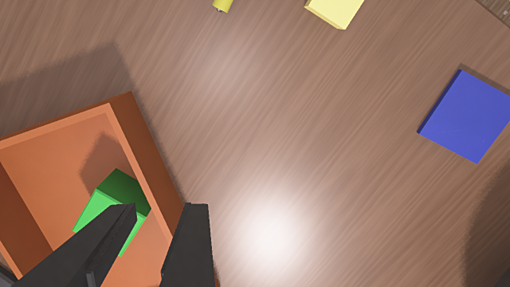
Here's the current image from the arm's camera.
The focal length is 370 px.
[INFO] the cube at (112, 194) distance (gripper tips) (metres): 0.139
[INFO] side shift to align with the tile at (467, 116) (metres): right by 0.171
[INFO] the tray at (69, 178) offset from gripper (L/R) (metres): left by 0.106
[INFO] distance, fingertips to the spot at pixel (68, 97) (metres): 0.179
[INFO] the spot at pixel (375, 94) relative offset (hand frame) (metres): right by 0.110, up by 0.006 and forward by 0.145
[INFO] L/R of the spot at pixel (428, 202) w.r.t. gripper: right
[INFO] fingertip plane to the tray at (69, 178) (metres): 0.146
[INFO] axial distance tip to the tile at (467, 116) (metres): 0.139
